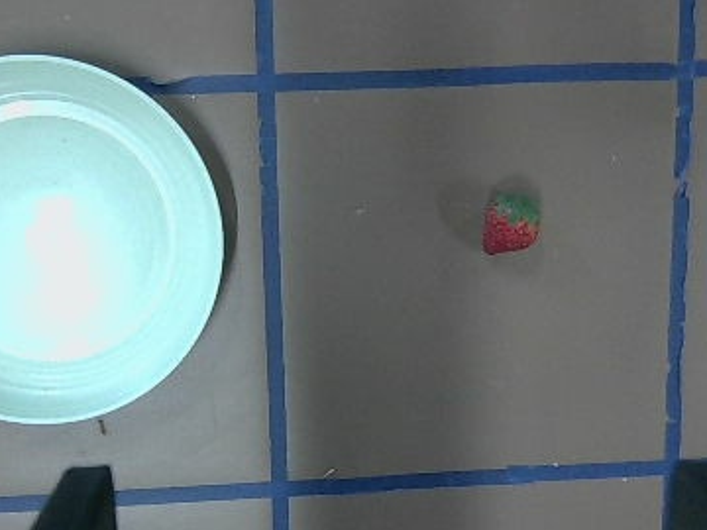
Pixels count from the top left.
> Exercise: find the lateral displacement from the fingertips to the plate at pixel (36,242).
left: 0.177 m
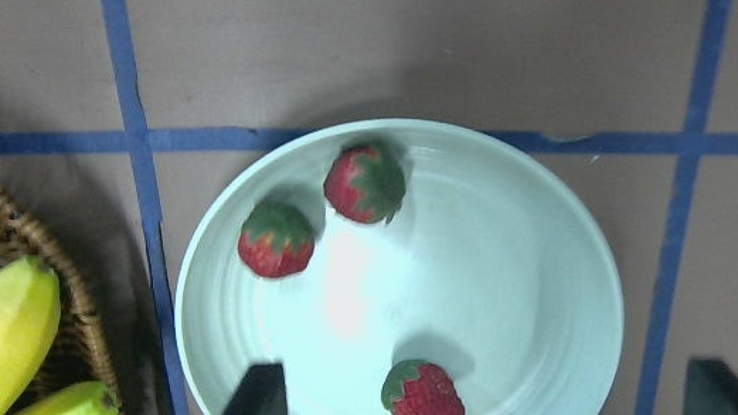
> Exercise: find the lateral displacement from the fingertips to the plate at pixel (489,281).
right: 0.009 m
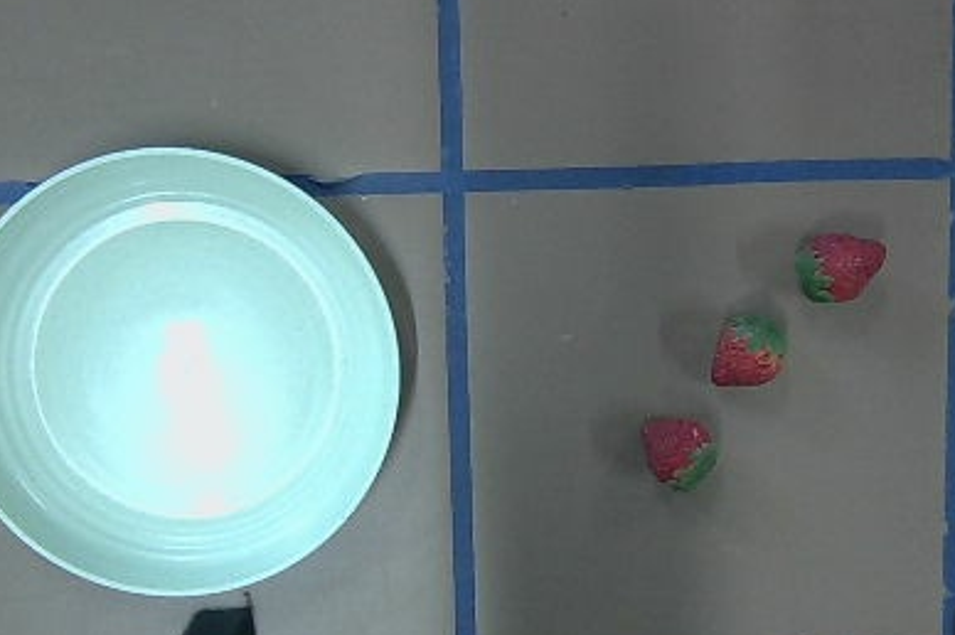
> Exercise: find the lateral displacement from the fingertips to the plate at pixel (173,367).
left: 0.175 m
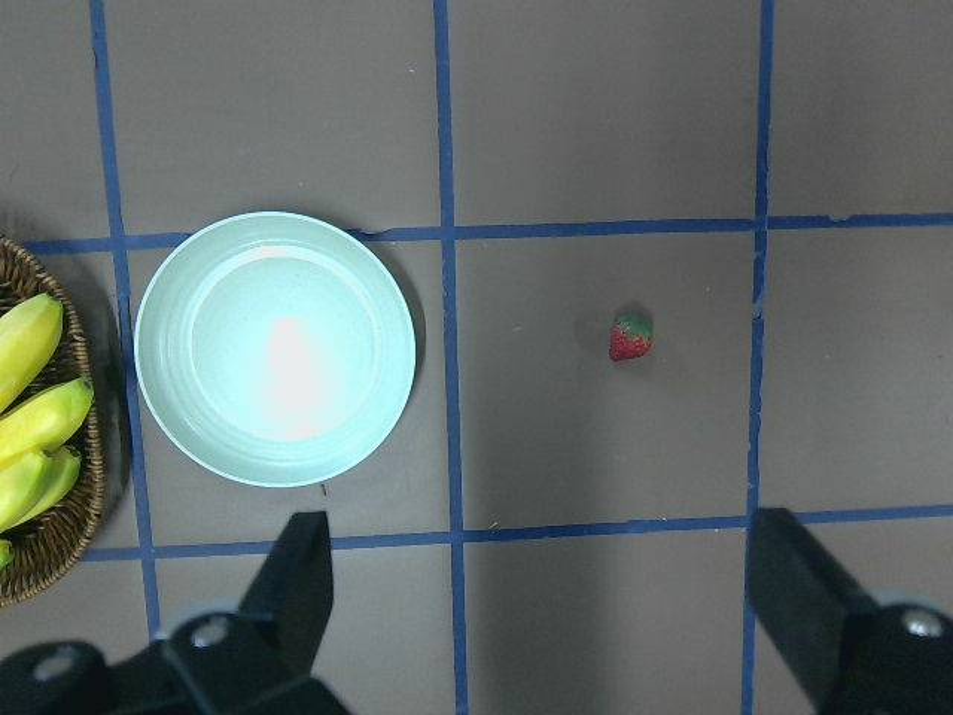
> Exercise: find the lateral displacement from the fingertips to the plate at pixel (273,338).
left: 0.177 m
